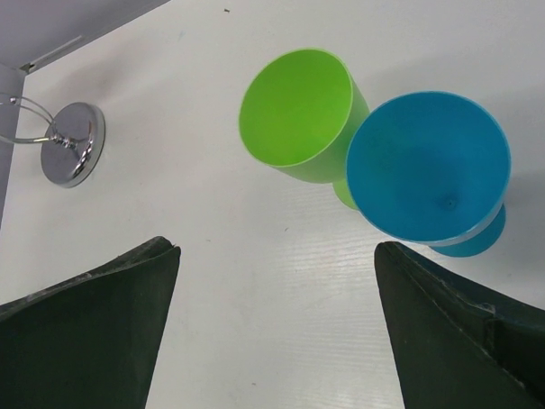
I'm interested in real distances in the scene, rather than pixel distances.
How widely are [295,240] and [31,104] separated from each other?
2.140 ft

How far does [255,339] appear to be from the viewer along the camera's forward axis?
1.362ft

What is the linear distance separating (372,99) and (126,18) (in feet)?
1.632

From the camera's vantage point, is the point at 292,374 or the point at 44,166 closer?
the point at 292,374

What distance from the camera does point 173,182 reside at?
0.526 metres

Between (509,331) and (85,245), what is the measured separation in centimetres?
62.4

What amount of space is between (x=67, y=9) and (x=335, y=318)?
698mm

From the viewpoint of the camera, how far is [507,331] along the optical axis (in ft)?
0.211

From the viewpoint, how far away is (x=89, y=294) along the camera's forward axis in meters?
0.089

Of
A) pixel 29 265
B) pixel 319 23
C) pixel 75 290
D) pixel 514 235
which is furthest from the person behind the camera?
pixel 29 265

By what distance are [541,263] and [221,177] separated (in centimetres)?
34.3

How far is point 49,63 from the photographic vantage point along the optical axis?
0.780 metres

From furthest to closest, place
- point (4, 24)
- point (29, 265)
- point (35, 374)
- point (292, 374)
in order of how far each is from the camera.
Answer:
1. point (4, 24)
2. point (29, 265)
3. point (292, 374)
4. point (35, 374)

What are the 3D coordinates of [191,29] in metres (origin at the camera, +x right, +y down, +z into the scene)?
(-0.120, -0.261, 0.576)

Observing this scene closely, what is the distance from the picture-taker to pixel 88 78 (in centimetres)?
69.0

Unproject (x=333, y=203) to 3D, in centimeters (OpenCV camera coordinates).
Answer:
(6.4, -0.1, 40.2)

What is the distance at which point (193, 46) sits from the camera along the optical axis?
56.5 cm

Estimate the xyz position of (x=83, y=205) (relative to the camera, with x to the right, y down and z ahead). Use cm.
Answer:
(-29.8, 0.2, 61.8)

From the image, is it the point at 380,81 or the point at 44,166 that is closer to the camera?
the point at 380,81

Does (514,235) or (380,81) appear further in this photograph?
(380,81)

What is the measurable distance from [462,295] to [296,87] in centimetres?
22.0

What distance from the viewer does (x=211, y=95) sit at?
0.525 m

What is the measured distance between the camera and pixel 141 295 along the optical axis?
0.112m
